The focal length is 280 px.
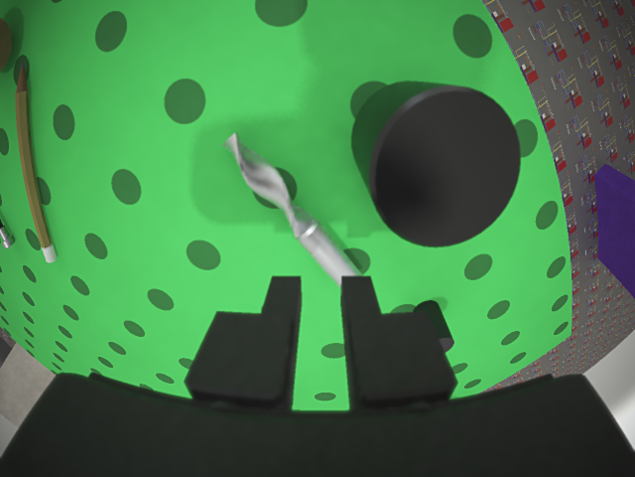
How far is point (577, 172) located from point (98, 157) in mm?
1451

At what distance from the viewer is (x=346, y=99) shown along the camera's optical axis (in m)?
0.096

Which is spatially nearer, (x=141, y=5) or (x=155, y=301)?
(x=141, y=5)

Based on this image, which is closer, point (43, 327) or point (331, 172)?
point (331, 172)

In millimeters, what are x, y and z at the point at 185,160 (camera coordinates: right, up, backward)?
(-57, 34, -107)

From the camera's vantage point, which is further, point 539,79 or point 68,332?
point 539,79

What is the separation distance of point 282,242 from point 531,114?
0.136 m

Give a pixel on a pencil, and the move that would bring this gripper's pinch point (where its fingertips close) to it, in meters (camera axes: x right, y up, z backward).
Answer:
(30,166), offset (-0.167, 0.060, 0.003)

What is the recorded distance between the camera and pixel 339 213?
12.2cm

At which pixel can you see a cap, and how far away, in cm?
(437, 322), 13.8 cm

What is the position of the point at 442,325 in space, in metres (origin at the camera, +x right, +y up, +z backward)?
(0.068, -0.047, -0.136)

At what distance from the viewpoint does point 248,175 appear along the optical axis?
10.1 centimetres

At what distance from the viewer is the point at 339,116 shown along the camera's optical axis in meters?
0.100

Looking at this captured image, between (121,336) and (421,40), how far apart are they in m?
0.272

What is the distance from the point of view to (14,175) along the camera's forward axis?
0.330 feet

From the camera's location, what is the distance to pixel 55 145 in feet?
0.314

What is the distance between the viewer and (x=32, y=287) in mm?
155

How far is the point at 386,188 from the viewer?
7.1 cm

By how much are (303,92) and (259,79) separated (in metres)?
0.017

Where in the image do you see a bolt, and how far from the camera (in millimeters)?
(6, 237), 117 millimeters

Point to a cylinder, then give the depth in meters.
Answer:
(436, 160), 0.067 meters
